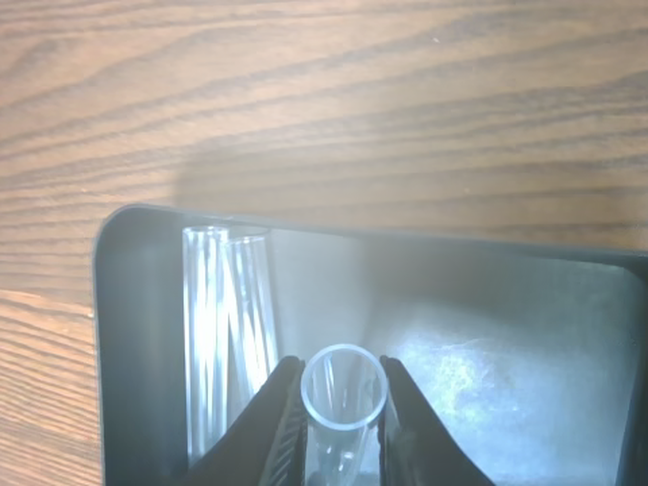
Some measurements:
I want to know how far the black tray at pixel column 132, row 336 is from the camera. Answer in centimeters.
16.7 cm.

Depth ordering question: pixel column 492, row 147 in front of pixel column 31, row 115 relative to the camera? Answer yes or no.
Yes.

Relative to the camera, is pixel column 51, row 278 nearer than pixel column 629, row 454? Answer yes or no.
No.

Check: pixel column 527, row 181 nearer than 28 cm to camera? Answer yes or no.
Yes.

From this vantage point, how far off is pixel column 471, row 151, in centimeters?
14.4 cm.

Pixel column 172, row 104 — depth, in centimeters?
18.7 cm.

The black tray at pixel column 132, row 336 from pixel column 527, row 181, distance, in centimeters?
15.0 cm.

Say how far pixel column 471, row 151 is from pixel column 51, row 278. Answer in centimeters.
20.6 cm.

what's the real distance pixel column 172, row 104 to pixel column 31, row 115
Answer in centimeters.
8.2 cm.

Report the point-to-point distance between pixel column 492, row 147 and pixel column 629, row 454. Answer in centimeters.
10.9 cm.

